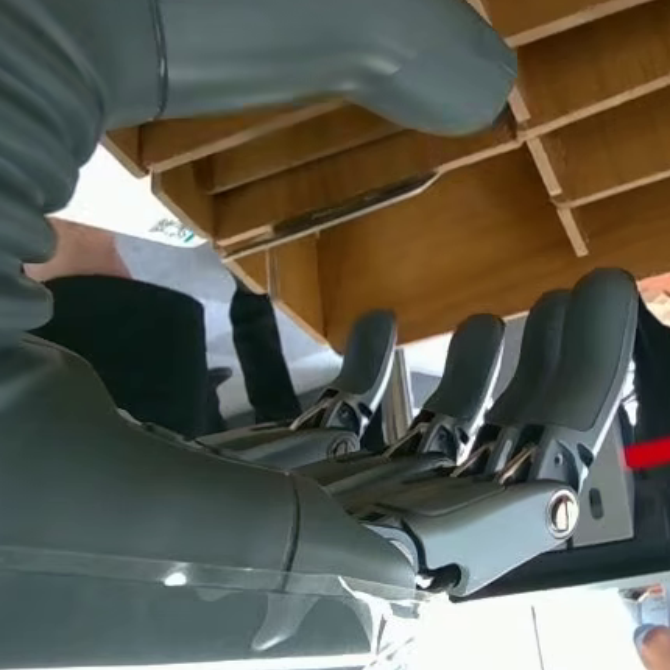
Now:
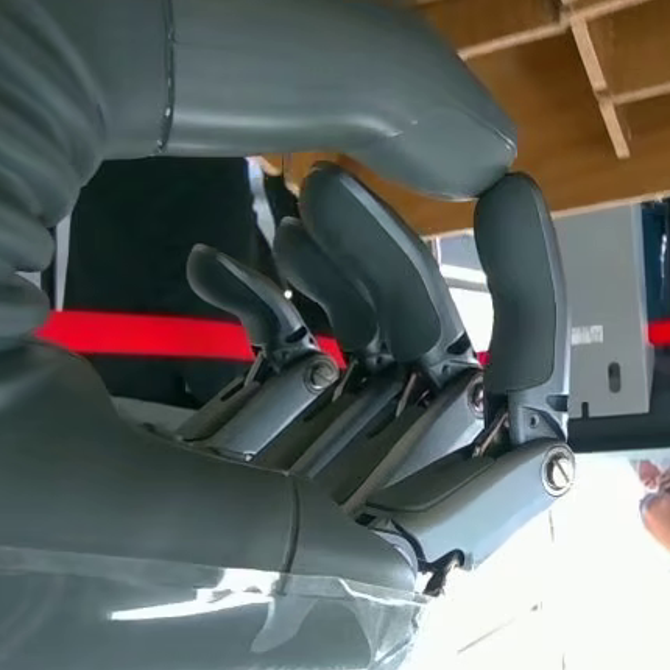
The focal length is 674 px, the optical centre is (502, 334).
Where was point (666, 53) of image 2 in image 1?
[610, 163]
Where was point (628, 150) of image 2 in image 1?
[586, 249]
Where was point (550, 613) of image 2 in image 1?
out of view
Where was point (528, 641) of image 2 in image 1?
out of view
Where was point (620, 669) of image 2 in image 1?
out of view
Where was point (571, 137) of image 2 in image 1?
[534, 245]
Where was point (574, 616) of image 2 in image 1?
out of view
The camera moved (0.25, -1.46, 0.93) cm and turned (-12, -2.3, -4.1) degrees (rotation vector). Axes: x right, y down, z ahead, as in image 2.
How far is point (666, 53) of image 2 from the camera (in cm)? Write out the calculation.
Match in image 1: (610, 163)
Lens distortion: small
Corrected for the turn = (610, 163) rotated by (12, 2.3, 4.1) degrees = (666, 10)
Shift in y = 10 - 53 = -43 px
Pixels from centre = 10 - 334 = -324 px
Depth = (focal length * move down - pixels from centre * move ahead) / shift = (674 * (-1.46) - (-324) * 0.93) / (-43) = (-984.04 - (-301.32)) / (-43) = -682.72 / (-43) = 15.9 cm
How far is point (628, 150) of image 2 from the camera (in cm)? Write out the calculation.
Match in image 1: (586, 249)
Lens distortion: small
Corrected for the turn = (586, 249) rotated by (12, 2.3, 4.1) degrees = (630, 106)
Shift in y = 106 - 150 = -44 px
Pixels from centre = 106 - 334 = -228 px
Depth = (focal length * move down - pixels from centre * move ahead) / shift = (674 * (-1.46) - (-228) * 0.93) / (-44) = (-984.04 - (-212.04)) / (-44) = -772 / (-44) = 17.5 cm
